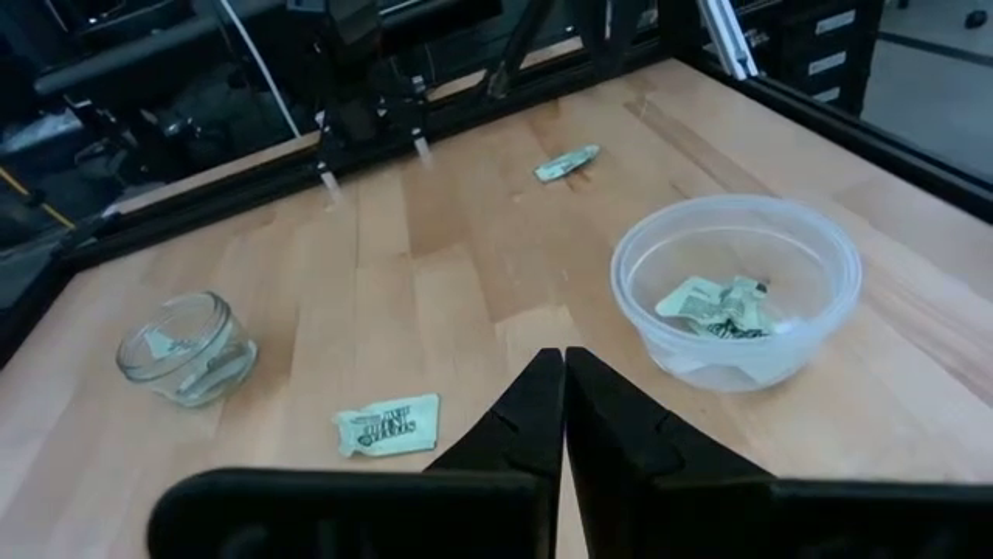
- Give an estimate of the overall length of the green packet near 391,427. Measure in mm. A rough figure will do.
- 55 millimeters
